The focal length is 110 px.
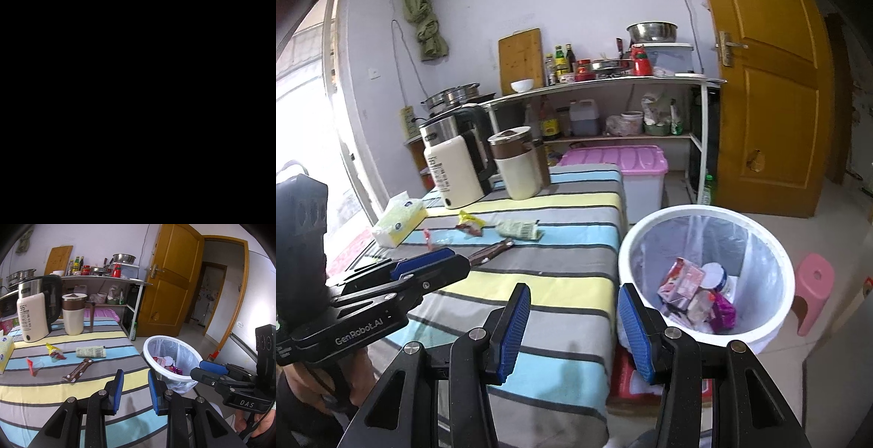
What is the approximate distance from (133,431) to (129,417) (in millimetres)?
28

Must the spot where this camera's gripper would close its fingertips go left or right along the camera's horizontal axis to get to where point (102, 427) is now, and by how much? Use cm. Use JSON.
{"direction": "left", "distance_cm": 2.0}

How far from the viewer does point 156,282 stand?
3.538ft

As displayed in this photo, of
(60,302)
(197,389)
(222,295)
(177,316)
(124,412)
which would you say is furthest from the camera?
(222,295)

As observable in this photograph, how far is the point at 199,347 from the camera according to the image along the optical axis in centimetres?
170.5

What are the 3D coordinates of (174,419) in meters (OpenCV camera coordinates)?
(0.023, 0.046, 0.050)

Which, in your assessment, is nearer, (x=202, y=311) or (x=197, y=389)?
(x=197, y=389)

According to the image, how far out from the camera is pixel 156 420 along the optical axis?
16.1 centimetres

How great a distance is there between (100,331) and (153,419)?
0.345m

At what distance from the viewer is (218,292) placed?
2279 mm

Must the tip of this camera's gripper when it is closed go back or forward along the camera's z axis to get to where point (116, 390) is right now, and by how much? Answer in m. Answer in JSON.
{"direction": "back", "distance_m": 0.049}

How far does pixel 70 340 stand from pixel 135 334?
103.9cm

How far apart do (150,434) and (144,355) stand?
22.8cm

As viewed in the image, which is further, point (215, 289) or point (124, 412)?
point (215, 289)

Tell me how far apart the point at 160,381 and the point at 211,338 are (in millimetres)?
2735

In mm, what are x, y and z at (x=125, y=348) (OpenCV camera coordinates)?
(-37, 12, 335)

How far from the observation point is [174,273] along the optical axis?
1062 mm

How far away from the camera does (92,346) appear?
0.878 feet

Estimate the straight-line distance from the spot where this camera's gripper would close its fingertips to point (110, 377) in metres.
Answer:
0.122

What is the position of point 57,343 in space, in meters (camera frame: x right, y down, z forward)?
(-0.255, -0.004, 0.275)

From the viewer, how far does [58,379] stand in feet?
0.589

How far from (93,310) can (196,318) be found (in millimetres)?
3502

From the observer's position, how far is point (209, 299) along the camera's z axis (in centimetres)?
279.2

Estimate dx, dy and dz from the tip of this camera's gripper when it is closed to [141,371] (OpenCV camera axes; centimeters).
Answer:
(1.2, 3.5, 13.7)

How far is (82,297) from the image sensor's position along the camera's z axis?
0.278 meters

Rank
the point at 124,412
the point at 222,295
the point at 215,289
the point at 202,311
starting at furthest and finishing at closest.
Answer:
1. the point at 202,311
2. the point at 215,289
3. the point at 222,295
4. the point at 124,412

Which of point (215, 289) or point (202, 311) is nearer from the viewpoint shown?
point (215, 289)
